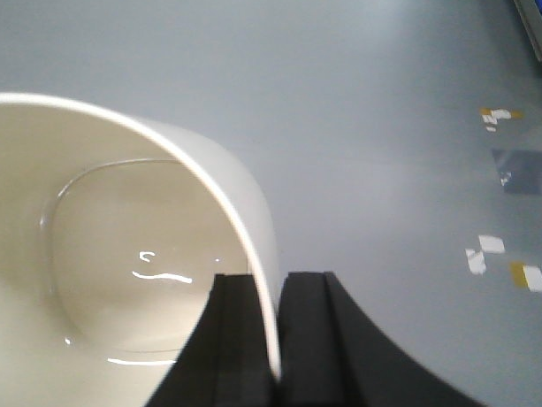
* **the white bin at (123, 243) vs the spot at pixel (514, 315) closest:** The white bin at (123, 243)
* **the spot at pixel (377, 116) depth estimate:** 150 cm
* **farthest of the spot at pixel (221, 241) and the spot at pixel (411, 395):** The spot at pixel (221, 241)
